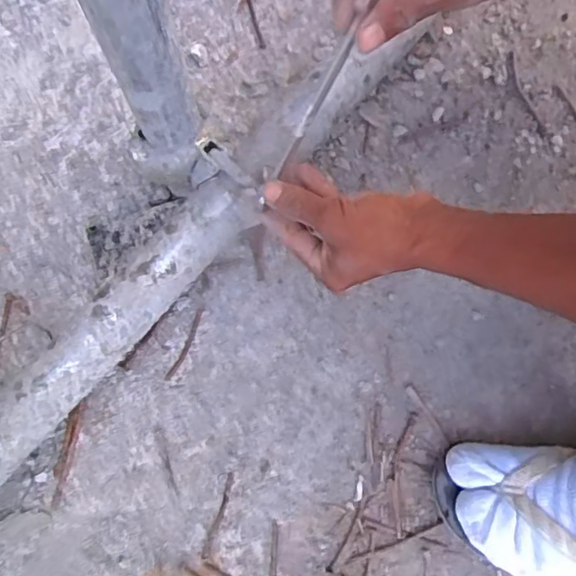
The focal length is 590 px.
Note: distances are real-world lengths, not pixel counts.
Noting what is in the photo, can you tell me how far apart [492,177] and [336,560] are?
389mm

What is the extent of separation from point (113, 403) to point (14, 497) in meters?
0.114

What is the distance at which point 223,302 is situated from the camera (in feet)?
1.829

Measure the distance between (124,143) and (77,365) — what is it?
25.4cm

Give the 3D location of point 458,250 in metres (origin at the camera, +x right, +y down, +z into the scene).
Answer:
(0.107, -0.024, 0.371)

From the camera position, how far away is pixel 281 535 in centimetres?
51.2

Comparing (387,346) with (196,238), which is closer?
(196,238)

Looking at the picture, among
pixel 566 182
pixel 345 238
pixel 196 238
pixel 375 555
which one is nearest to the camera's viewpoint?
pixel 345 238

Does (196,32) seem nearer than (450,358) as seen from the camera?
No

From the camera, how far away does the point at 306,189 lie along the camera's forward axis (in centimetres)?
43.1

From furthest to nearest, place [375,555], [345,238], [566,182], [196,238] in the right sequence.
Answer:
1. [566,182]
2. [375,555]
3. [196,238]
4. [345,238]

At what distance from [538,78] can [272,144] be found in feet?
1.051

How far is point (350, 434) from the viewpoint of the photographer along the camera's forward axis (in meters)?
0.527

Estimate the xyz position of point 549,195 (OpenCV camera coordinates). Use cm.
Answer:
(25.8, -9.1, 58.4)

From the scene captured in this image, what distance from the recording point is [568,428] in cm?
53.2

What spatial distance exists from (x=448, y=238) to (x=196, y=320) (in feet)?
0.866

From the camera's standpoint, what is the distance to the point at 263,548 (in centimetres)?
51.0

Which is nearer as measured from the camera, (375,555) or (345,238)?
(345,238)

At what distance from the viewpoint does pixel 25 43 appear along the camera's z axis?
61.0 cm

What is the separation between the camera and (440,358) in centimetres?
54.0

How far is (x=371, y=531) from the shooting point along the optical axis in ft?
1.682

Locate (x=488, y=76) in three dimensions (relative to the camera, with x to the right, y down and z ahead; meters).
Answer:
(0.207, -0.219, 0.614)

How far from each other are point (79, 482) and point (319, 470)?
21.2 centimetres
